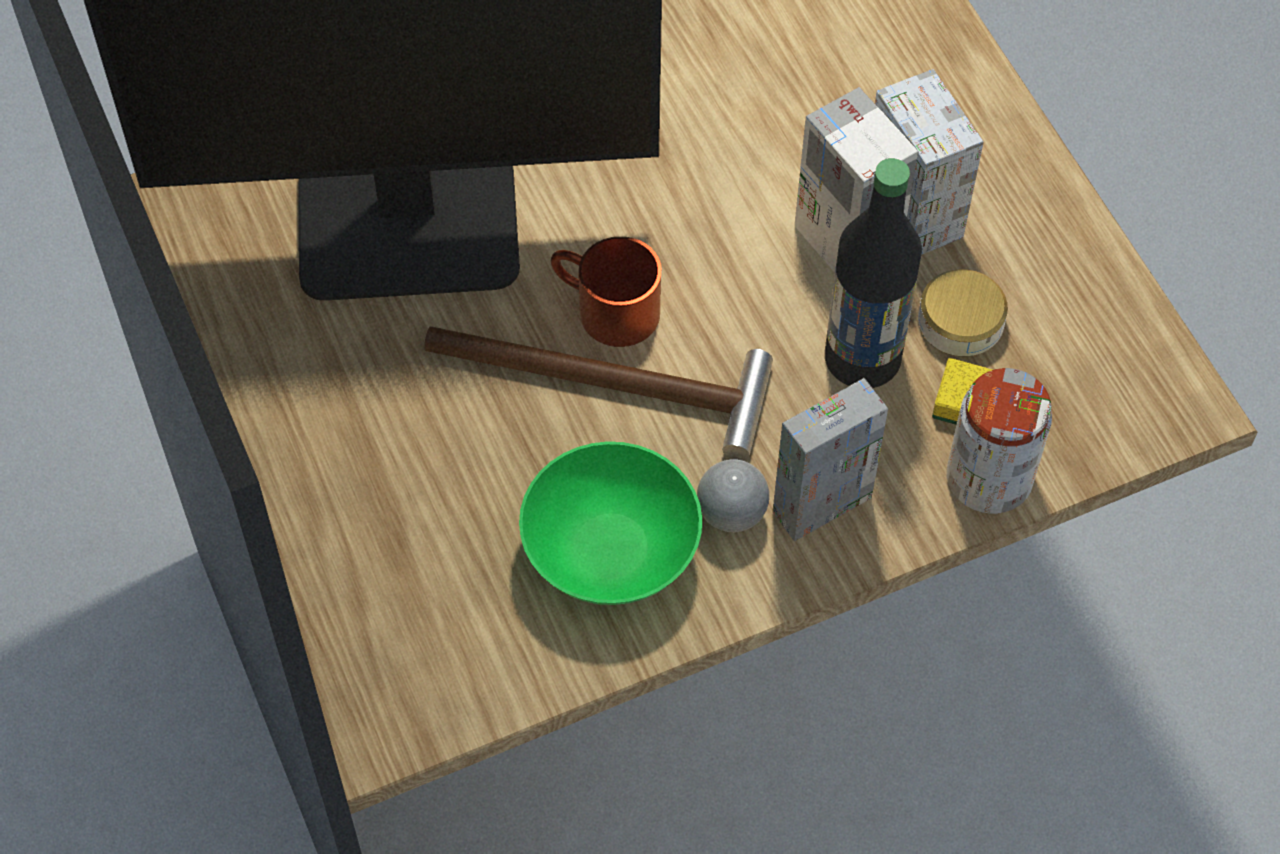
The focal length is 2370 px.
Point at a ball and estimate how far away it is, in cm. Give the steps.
Pixel: (733, 495)
Opposite edges: (725, 460), (742, 530)
Span in pixels = sqrt((742 - 725)^2 + (530 - 460)^2) = 72 px
Actual span ≈ 6.6 cm
Distance = focal length * actual span / span in pixels = 2370 * 6.6 / 72 = 217.2 cm
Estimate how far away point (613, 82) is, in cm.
221.9
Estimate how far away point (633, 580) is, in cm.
219.2
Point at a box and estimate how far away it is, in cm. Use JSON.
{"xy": [844, 167], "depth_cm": 223.0}
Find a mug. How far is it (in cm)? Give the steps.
Pixel: (615, 289)
Opposite edges: (600, 241), (626, 346)
Span in pixels = sqrt((626 - 600)^2 + (346 - 241)^2) = 108 px
Actual span ≈ 10.5 cm
Distance = focal length * actual span / span in pixels = 2370 * 10.5 / 108 = 230.4 cm
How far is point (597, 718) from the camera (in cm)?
300.9
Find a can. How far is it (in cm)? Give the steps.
Pixel: (962, 312)
Opposite edges: (952, 354), (972, 271)
Span in pixels = sqrt((972 - 952)^2 + (354 - 271)^2) = 85 px
Actual span ≈ 8.8 cm
Distance = focal length * actual span / span in pixels = 2370 * 8.8 / 85 = 245.4 cm
